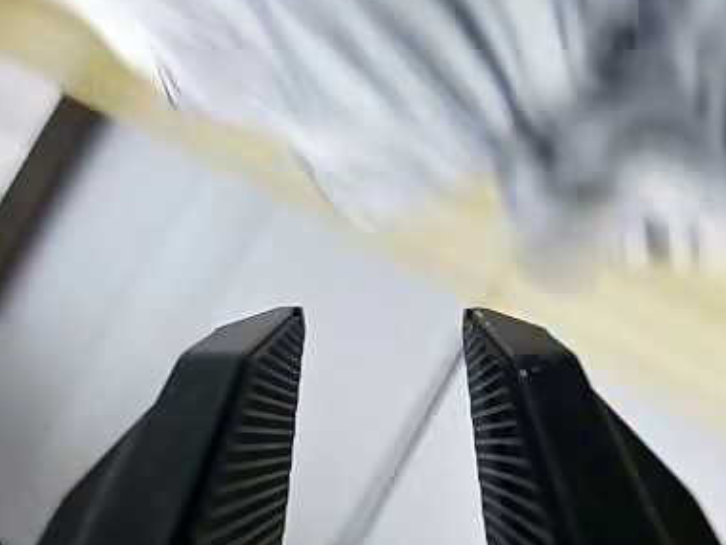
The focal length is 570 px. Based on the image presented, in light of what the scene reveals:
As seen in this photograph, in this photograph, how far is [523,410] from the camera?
0.205 ft

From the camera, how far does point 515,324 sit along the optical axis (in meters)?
0.083

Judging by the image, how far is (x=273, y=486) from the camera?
0.247 feet

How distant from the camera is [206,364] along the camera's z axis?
0.072 m

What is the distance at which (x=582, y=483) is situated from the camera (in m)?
0.056

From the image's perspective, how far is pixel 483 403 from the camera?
0.278ft

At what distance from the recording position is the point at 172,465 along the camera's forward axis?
0.058 metres

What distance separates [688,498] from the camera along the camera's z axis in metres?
0.058
